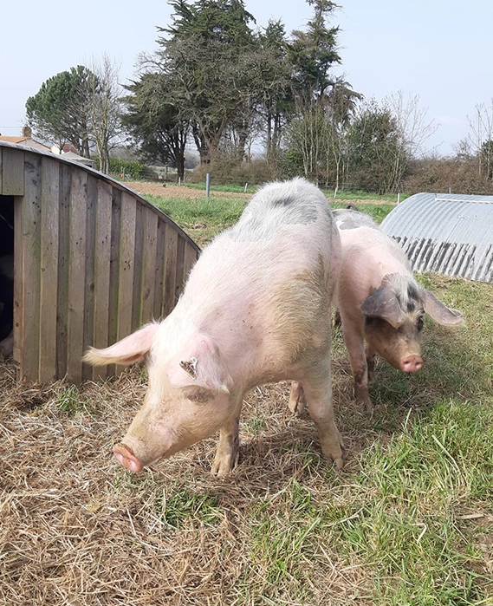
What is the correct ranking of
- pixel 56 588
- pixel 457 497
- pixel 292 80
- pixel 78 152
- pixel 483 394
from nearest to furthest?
pixel 56 588 < pixel 457 497 < pixel 483 394 < pixel 292 80 < pixel 78 152

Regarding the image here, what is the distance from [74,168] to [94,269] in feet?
2.47

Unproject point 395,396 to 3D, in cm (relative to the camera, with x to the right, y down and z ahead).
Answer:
(116, 73, 413)

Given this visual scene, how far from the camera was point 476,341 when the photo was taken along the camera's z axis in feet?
17.5

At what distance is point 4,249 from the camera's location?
5256mm

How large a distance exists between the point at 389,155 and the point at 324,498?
1177 inches

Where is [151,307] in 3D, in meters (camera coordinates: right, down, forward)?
(-0.81, 0.04, 4.51)

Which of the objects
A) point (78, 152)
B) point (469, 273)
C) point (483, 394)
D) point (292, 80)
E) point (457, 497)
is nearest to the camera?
point (457, 497)

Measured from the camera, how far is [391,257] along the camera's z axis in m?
3.93

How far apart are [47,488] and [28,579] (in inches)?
25.3

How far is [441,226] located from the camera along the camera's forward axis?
895cm

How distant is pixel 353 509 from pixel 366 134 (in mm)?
30882

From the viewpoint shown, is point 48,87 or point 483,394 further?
point 48,87

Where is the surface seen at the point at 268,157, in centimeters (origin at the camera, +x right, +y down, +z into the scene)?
(140, -938, 3429)

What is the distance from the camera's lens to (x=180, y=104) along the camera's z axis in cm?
3651

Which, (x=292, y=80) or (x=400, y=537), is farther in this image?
(x=292, y=80)

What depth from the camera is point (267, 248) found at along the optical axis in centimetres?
281

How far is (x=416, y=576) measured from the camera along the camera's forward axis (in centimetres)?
233

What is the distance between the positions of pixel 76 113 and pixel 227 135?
45.9ft

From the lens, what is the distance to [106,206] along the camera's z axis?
402 cm

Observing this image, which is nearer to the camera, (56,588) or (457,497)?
(56,588)

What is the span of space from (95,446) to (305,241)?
1.81 m

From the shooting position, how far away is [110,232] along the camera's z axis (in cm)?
408
